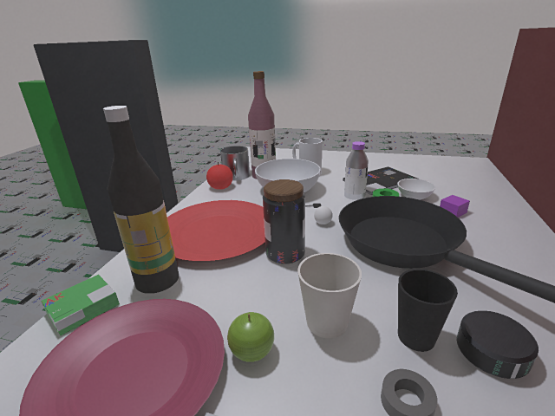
How much farther from the viewer is the block near x=455, y=204 than the jar near x=284, y=220? Tell me briefly.
I'd say 17.1 centimeters.
How much farther from the viewer is point x=522, y=109 than point x=489, y=396? Tell me briefly.
I'd say 50.4 centimeters.
How much farther from the viewer is the bottle near x=261, y=126 than point x=329, y=383? Tell me briefly.
I'd say 52.7 centimeters.
How much farther from the viewer is point x=227, y=183 than point x=39, y=347? Tell me briefly.
I'd say 45.8 centimeters.
How much farther from the viewer is the plate near x=217, y=230 than point x=119, y=354? Tell me briefly.
I'd say 28.9 centimeters.
Compute the depth of point x=208, y=297 in camera coordinates. Tell me briefly.
I'd estimate 55.4 centimeters.
I'm wondering how far point x=39, y=347 is from the plate near x=217, y=230. Tell me briefly.
36.9 centimeters
